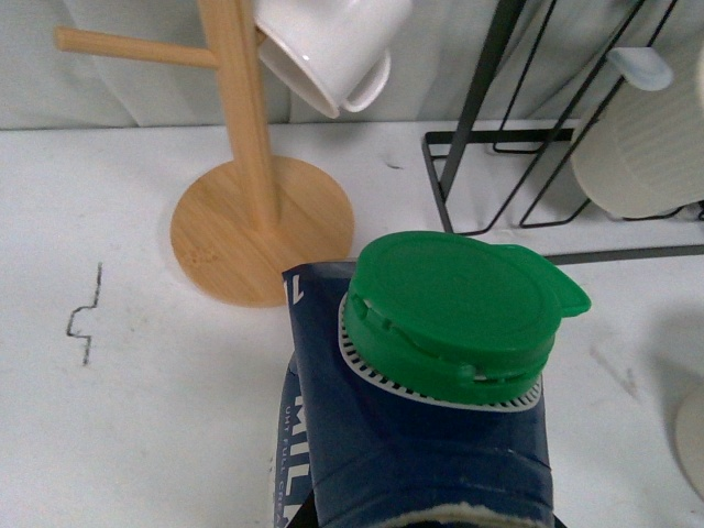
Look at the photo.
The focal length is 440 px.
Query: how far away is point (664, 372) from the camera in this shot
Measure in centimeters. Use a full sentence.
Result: Point (664, 372) is at a depth of 28.5 centimeters.
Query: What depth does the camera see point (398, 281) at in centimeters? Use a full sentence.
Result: Point (398, 281) appears at a camera distance of 7.2 centimeters.
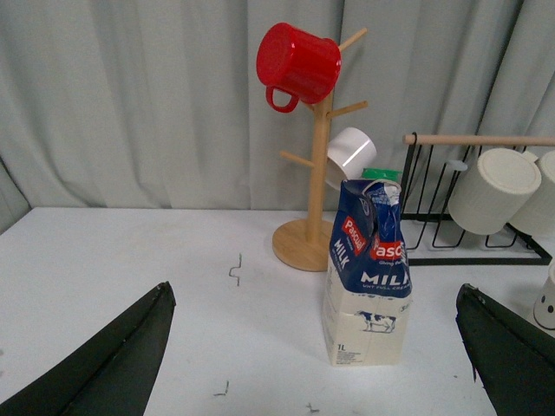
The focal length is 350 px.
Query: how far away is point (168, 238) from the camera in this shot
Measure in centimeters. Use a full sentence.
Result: Point (168, 238) is at a depth of 56.0 centimeters.
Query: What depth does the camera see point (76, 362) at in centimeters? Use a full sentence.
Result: Point (76, 362) appears at a camera distance of 6.8 centimeters.
